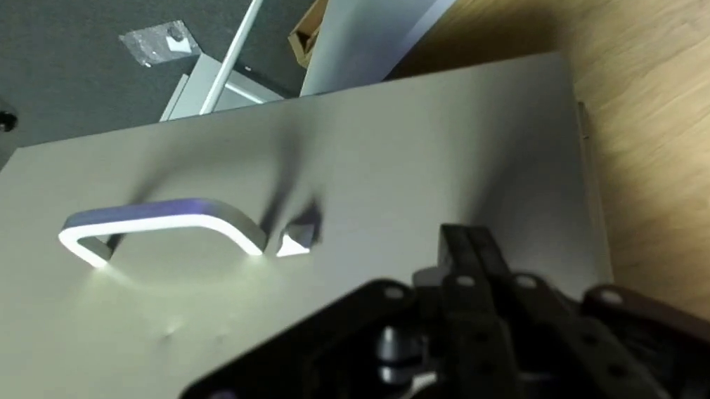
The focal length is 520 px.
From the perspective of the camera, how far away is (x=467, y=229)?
162 millimetres

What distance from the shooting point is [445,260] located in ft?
0.497

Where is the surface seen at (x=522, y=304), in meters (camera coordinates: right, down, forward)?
(0.038, 0.024, 0.117)

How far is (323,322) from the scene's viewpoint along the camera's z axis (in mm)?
108

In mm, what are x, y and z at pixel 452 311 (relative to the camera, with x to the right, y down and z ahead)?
(21, 24, 109)

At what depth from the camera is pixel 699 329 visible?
106 millimetres

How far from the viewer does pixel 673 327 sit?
0.107m

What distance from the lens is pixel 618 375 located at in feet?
0.284

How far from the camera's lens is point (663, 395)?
0.079 m

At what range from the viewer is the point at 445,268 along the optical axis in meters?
0.148

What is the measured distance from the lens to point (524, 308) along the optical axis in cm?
11.6
